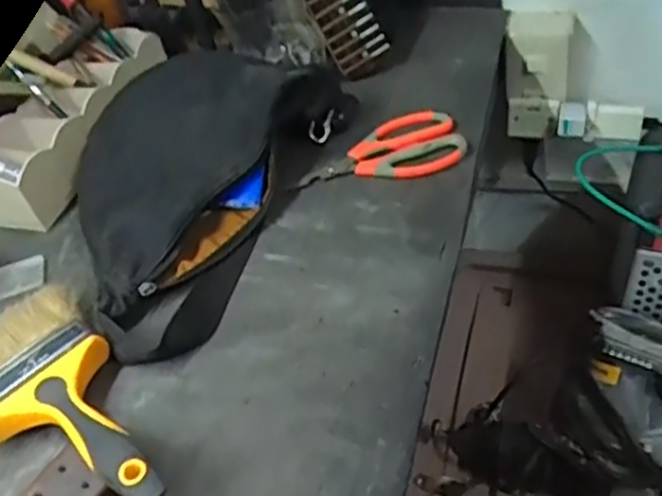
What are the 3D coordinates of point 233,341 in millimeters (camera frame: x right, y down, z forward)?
(-73, 70, 521)

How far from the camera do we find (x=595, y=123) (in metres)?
0.796

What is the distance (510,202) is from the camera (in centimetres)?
100.4

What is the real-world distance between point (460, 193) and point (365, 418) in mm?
220

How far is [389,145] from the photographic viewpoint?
0.656m

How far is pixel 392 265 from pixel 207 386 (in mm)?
168

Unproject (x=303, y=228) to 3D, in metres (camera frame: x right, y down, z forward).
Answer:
(-0.023, -0.017, 0.594)

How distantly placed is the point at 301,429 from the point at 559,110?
54.2 cm

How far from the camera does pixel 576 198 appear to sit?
3.045 feet

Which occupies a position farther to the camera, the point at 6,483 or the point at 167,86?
the point at 167,86

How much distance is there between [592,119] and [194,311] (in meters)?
0.528

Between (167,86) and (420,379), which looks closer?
(420,379)

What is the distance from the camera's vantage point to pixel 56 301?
1.779 feet

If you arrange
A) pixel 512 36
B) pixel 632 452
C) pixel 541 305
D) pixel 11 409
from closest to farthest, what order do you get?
1. pixel 11 409
2. pixel 632 452
3. pixel 512 36
4. pixel 541 305

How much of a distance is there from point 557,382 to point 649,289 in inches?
5.68

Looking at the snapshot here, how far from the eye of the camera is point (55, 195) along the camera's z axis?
0.658m

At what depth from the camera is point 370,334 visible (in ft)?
1.657

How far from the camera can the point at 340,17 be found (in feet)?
2.448

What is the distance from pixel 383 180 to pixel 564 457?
0.365 metres

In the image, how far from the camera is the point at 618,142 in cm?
80.4

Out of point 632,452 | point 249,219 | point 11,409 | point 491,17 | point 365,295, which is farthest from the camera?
point 491,17

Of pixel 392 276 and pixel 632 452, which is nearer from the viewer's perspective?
pixel 392 276

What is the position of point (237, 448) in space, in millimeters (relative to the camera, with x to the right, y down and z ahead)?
(-61, 129, 451)
